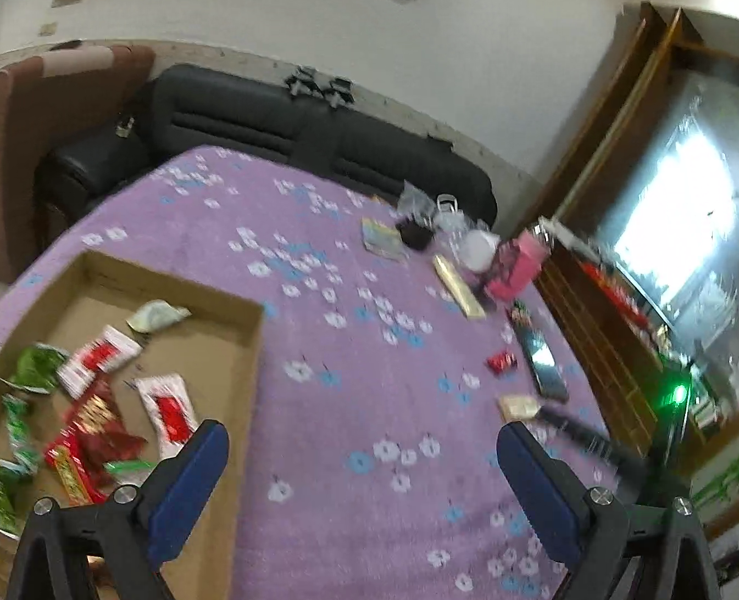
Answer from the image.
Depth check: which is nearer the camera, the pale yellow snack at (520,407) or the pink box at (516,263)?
The pale yellow snack
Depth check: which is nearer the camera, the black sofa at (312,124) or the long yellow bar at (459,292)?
The long yellow bar
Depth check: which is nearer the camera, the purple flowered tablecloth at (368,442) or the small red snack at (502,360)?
The purple flowered tablecloth
